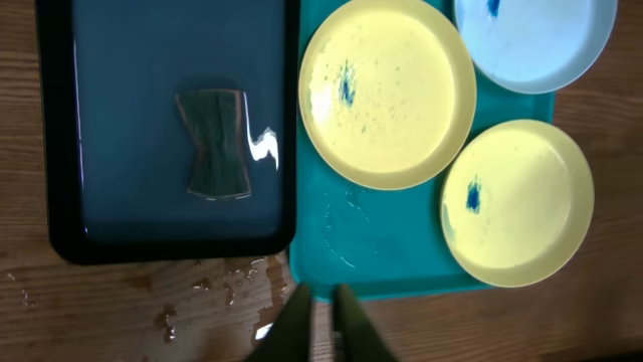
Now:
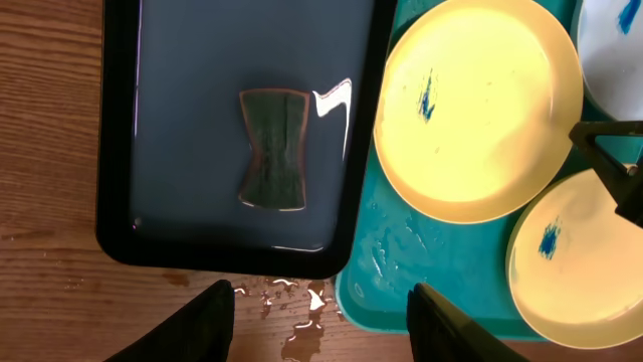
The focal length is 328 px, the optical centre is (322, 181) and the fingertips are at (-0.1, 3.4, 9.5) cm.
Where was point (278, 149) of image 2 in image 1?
[216, 141]
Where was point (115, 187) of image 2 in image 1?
[65, 195]
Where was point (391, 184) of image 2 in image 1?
[327, 162]
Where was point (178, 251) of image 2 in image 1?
[135, 251]
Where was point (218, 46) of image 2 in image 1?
[151, 58]
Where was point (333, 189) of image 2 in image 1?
[274, 173]
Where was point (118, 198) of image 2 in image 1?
[69, 206]
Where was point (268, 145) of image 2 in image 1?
[207, 138]
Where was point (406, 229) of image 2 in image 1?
[347, 204]
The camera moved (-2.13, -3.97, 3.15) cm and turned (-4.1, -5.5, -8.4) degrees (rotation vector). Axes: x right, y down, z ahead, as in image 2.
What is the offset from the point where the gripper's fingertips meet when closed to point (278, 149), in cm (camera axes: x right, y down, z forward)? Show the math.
In image 1: (216, 141)
Lens distortion: small
Corrected for the turn = (216, 141) rotated by (4.1, 5.5, 8.4) degrees = (257, 106)
Parallax in y = 106 - 149 = -43 px
Pixels from centre = 106 - 181 = -75 px
Depth = (focal length * move down - pixels from centre * move ahead) / parallax = (328 * (-3.97) - (-75) * 3.15) / (-43) = (-1302.16 - (-236.25)) / (-43) = -1065.91 / (-43) = 24.8 cm
Right of the camera = (x - centre x) * depth / focal length = (278 - 322) * 24.8 / 328 = -3.3 cm
Down from the camera = (y - centre y) * depth / focal length = (149 - 181) * 24.8 / 328 = -2.4 cm
From the fingertips = (right, down, depth) - fingertips = (-3.3, -2.4, 24.8) - (-0.1, 3.4, 9.5) = (-3.2, -5.8, 15.3) cm
Would the fingertips close on that exact spot? no
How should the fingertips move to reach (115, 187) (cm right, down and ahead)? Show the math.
In image 1: (65, 195)
Lens distortion: small
Corrected for the turn = (65, 195) rotated by (4.1, 5.5, 8.4) degrees = (114, 138)
Parallax in y = 138 - 187 = -49 px
Pixels from centre = 138 - 181 = -43 px
Depth = (focal length * move down - pixels from centre * move ahead) / parallax = (328 * (-3.97) - (-43) * 3.15) / (-49) = (-1302.16 - (-135.45)) / (-49) = -1166.71 / (-49) = 23.8 cm
Right of the camera ≈ -15.3 cm
Down from the camera ≈ 0.4 cm
From the fingertips = (right, down, depth) - fingertips = (-15.3, 0.4, 23.8) - (-0.1, 3.4, 9.5) = (-15.2, -3.0, 14.3) cm
Would the fingertips close on that exact spot? no
